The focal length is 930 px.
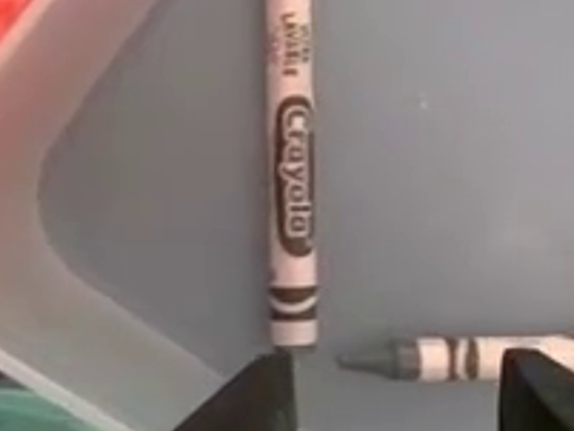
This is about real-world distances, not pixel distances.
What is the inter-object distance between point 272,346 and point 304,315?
0.41 inches

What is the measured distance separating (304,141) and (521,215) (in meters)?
0.048

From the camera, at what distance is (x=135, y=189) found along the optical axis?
0.556 feet

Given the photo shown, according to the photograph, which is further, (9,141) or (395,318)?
(395,318)

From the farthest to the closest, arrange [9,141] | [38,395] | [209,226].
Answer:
[209,226] → [9,141] → [38,395]

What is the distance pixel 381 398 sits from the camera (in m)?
0.180

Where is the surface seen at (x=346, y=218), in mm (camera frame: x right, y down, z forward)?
(12, 1, 177)

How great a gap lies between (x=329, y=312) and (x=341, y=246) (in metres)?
0.013

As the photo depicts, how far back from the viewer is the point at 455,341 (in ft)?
0.578

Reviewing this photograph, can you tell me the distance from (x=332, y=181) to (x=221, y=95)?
2.6 centimetres

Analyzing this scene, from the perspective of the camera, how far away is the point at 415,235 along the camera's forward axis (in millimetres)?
180

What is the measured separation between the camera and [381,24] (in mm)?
178

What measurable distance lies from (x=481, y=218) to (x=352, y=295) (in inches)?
1.18

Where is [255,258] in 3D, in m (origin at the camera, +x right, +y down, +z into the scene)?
(-0.006, 0.008, 0.174)

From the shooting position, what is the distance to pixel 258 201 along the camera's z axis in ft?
0.570

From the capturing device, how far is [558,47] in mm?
184

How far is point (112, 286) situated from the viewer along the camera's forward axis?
169 millimetres

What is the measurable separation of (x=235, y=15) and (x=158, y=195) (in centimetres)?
3.6

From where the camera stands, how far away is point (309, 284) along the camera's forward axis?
6.64 inches

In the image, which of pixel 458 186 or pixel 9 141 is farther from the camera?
pixel 458 186

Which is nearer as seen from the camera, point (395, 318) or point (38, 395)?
point (38, 395)

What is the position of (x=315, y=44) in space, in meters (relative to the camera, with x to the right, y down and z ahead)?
(0.006, -0.032, 0.175)

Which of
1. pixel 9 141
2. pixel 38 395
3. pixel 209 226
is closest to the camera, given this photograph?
pixel 38 395
